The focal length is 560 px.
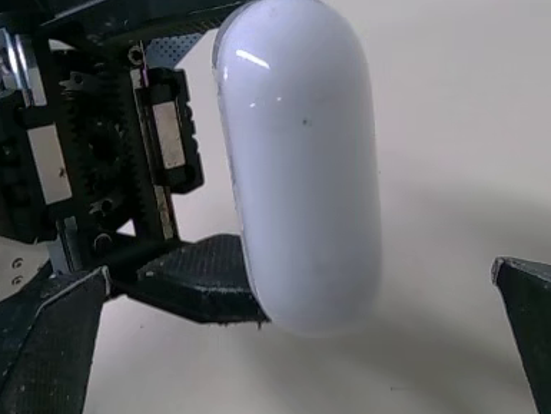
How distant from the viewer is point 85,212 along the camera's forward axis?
0.461 ft

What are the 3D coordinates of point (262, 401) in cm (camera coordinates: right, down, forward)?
(-0.6, 8.3, 23.6)

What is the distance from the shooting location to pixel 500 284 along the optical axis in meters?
0.10

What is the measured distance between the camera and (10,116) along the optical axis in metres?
0.13

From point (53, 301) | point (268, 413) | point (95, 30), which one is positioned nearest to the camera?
point (53, 301)

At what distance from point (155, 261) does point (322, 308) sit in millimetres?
70

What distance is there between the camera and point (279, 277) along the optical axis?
8.5 cm

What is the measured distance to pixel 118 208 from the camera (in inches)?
5.95

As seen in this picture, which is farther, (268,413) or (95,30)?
(268,413)

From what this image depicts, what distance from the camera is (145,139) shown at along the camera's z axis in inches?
5.96

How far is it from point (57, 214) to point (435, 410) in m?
0.13

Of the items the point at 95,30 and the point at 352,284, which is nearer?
the point at 352,284

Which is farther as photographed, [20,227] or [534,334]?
[20,227]

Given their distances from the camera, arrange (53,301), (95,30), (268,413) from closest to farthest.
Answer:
1. (53,301)
2. (95,30)
3. (268,413)

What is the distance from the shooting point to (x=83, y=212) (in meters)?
0.14

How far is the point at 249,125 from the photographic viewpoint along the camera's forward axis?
0.260 ft

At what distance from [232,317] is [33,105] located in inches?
2.70

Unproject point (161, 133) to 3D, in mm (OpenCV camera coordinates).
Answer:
(-32, -20, 155)

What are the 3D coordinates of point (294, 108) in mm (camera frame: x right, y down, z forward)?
(2, -13, 77)

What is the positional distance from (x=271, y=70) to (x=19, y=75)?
83mm

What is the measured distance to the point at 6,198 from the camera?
0.450 ft

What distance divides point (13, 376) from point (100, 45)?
9.0cm

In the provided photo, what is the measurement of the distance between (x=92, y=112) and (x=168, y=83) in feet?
0.08
